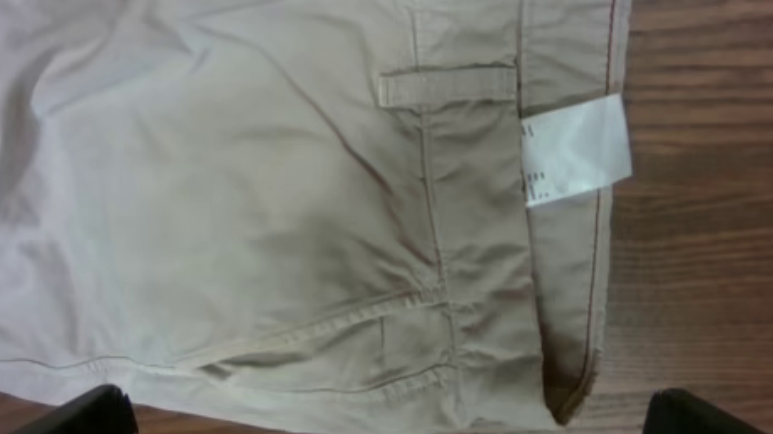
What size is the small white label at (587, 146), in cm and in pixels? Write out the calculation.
Actual span ≈ 4.3 cm
Edge pixels: (523, 164), (627, 136)
Span in the image = √((627 - 523)² + (164 - 136)²) = 108 px
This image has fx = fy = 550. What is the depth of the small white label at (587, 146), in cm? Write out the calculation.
Depth = focal length × actual span / span in the image = 550 × 4.3 / 108 = 21.9 cm
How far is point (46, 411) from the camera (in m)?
0.348
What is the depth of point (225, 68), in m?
0.248
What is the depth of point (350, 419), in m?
0.275
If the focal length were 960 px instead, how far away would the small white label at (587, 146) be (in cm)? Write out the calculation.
Depth = focal length × actual span / span in the image = 960 × 4.3 / 108 = 38.2 cm
